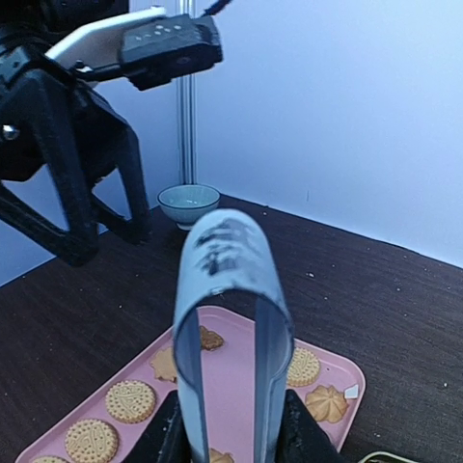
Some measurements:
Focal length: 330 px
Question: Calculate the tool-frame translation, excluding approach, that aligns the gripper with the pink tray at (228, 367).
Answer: It's 0.002 meters left and 0.175 meters down in the gripper's frame.

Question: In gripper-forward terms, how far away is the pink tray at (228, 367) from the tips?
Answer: 0.176 meters along the approach axis.

